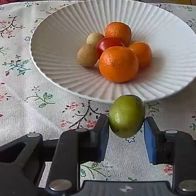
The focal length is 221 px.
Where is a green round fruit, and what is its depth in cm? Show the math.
Pixel: (127, 116)
Endpoints: (127, 95), (127, 138)
Apparent size = 138 - 95 = 43 px
Real size ~ 3.1 cm
Distance = focal length * real size / apparent size = 221 * 3.1 / 43 = 15.9 cm
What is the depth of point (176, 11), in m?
0.425
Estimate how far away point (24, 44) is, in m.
0.297
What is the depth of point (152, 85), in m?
0.223
